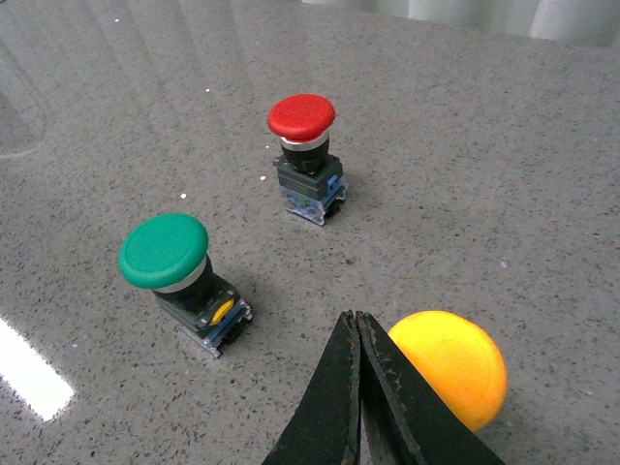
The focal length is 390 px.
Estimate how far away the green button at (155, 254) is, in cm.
16.6
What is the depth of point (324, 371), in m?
0.076
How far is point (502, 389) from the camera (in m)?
0.118
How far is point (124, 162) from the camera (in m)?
0.339
